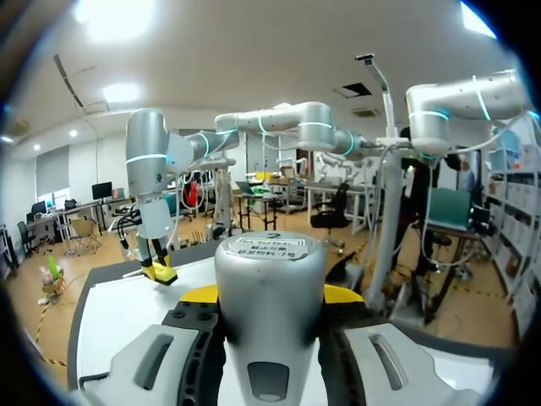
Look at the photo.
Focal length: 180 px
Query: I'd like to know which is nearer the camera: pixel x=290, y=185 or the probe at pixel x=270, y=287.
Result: The probe at pixel x=270, y=287.
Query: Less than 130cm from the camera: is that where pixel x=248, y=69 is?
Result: No.
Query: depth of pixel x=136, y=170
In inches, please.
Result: 11in.
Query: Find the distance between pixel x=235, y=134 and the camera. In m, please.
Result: 0.71m.
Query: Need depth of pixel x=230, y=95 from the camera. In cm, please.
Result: 294cm.
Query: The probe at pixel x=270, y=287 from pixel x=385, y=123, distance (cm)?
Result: 513cm.
